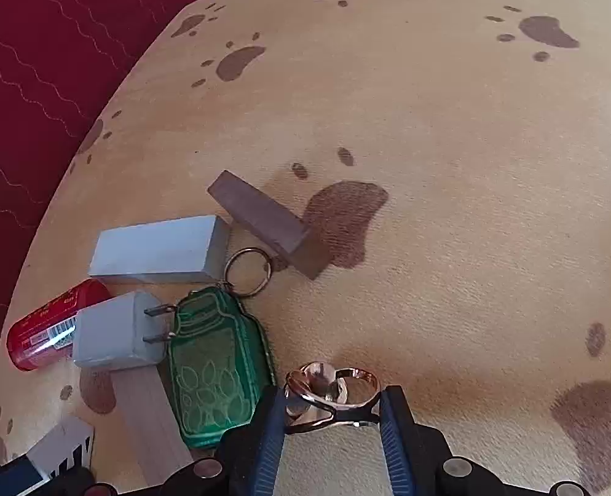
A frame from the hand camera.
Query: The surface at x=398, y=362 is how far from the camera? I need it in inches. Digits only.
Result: 5.3
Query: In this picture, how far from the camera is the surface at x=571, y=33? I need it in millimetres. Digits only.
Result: 177
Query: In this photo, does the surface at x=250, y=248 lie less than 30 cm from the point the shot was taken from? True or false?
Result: true
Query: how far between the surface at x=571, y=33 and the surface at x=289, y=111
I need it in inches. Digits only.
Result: 7.8
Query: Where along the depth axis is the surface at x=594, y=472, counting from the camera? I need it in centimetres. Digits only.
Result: 8.9
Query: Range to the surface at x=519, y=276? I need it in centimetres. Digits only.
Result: 13.2
